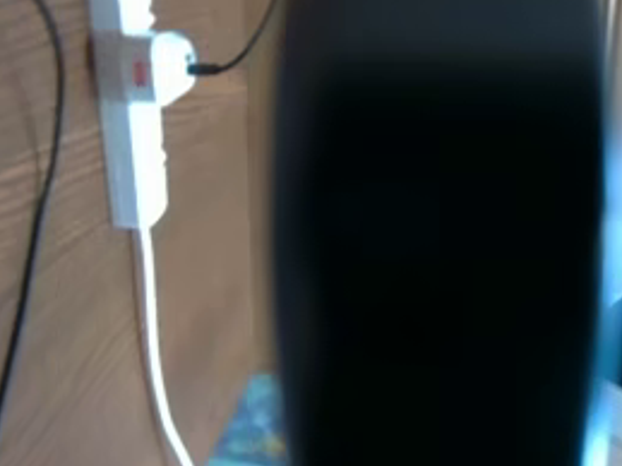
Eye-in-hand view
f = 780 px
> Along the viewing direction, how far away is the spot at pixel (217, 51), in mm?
About 863 millimetres.
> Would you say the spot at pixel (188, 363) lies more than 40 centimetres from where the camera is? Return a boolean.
True
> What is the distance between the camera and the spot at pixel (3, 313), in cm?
About 49.3 centimetres.
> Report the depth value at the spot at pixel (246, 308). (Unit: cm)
About 103.0 centimetres.
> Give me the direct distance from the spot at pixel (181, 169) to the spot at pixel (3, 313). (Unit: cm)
About 30.6 centimetres.
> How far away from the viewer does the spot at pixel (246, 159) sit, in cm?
About 99.4 centimetres.
